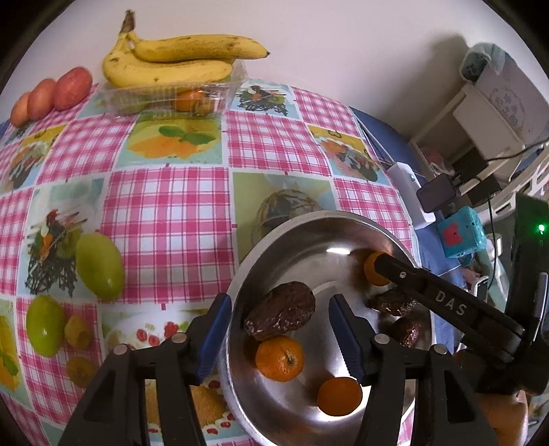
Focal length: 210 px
The dark wrinkled avocado at (287, 307) is where the green fruit at (100, 268) has to end up. Which way does it move, left or right? Answer: right
Is the gripper opening of 10 millimeters too narrow to fit around the dark wrinkled avocado at (287, 307)? (Y/N) Answer: Y
